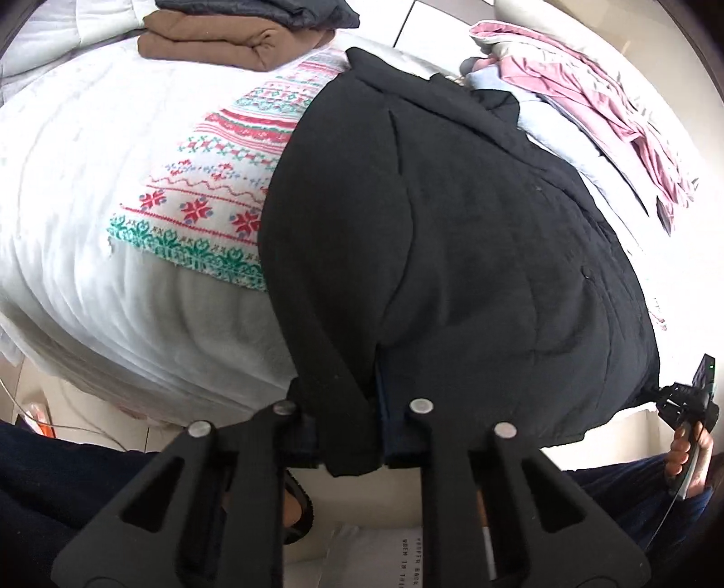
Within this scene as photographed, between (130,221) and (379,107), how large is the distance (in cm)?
23.1

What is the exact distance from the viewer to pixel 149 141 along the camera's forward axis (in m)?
0.13

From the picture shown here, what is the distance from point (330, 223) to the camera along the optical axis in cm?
11.9

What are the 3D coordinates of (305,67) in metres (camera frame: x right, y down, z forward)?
(-0.083, -0.350, 0.317)

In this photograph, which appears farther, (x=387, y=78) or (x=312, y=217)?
(x=387, y=78)

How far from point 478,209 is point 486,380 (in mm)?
120

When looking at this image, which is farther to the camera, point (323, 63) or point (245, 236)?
point (323, 63)

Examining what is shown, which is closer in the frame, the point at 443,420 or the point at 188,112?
the point at 443,420

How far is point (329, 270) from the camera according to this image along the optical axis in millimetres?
108

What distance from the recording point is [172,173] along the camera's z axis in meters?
0.12

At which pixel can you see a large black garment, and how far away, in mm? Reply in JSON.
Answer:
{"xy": [476, 252], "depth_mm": 152}

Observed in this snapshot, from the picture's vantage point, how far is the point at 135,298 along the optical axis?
0.10 m

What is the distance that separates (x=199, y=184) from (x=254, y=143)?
57 millimetres

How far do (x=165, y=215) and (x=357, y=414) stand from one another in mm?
128

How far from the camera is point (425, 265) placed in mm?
131

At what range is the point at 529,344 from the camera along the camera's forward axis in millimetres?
132

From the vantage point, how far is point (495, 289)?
0.465 feet

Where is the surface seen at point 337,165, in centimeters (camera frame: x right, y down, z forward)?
(-1.3, -7.1, 14.3)
